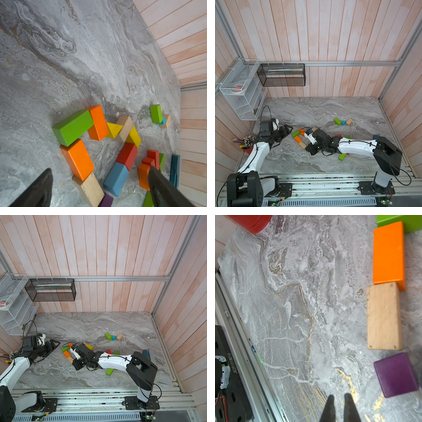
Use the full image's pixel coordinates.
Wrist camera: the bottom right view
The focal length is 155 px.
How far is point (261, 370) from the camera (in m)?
0.272
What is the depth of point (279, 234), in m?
0.283
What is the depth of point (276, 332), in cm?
24.2
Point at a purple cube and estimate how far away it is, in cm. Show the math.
Location: (395, 375)
Edges: (379, 381), (413, 370)
Size in pixels = sqrt((413 - 379)^2 + (381 - 370)^2) = 36 px
True size: about 3.0 cm
Distance = focal length * true size / size in pixels = 155 * 3.0 / 36 = 12.9 cm
